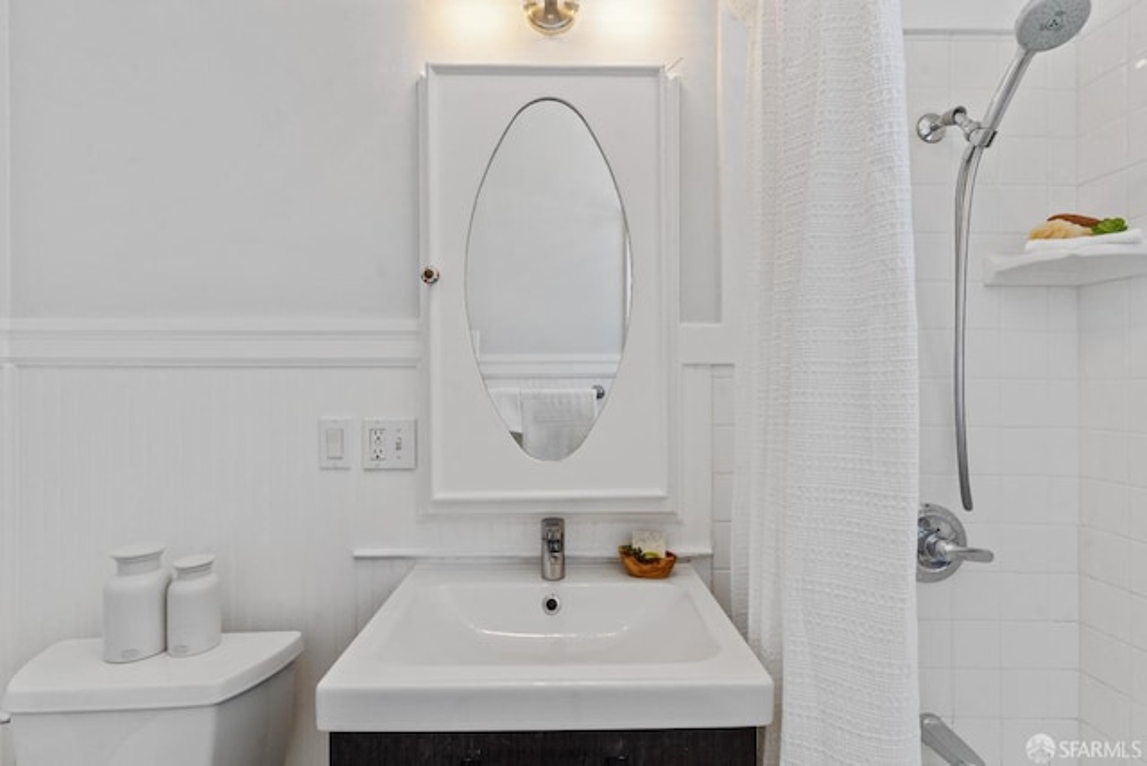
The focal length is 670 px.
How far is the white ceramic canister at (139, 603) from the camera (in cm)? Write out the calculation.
Edge pixels: (136, 545), (135, 661)
Real span ~ 21.5 cm
Apparent span = sqrt((136 - 135)**2 + (661 - 545)**2) = 116 px
Distance = focal length * real span / apparent span = 670 * 21.5 / 116 = 124.2 cm
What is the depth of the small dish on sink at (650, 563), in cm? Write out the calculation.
Edge pixels: (619, 557), (675, 566)
Real span ~ 11.8 cm
Apparent span = sqrt((675 - 619)**2 + (566 - 557)**2) = 57 px
Distance = focal length * real span / apparent span = 670 * 11.8 / 57 = 138.7 cm
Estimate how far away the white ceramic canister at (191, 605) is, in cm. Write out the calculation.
Edge pixels: (193, 554), (193, 655)
Real span ~ 19.1 cm
Apparent span = 655 - 554 = 101 px
Distance = focal length * real span / apparent span = 670 * 19.1 / 101 = 126.7 cm
